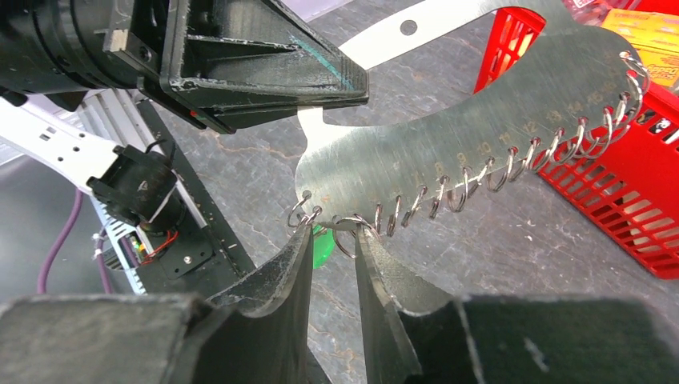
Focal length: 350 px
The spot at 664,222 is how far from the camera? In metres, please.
about 0.420 metres
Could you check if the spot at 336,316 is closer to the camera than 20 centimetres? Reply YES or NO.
NO
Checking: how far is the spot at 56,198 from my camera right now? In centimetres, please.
about 54.2 centimetres
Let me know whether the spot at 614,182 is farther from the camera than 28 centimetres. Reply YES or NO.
YES
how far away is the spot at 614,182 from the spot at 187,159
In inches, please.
about 24.8 inches
